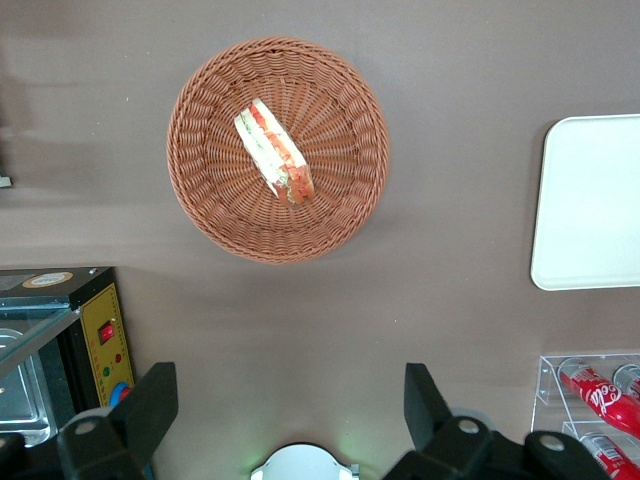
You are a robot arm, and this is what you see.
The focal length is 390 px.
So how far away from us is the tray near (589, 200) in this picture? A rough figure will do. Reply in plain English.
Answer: Around 583mm.
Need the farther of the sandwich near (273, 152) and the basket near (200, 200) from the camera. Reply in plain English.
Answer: The basket, it's more distant.
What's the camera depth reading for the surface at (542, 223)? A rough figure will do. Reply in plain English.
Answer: I'd say 591mm.
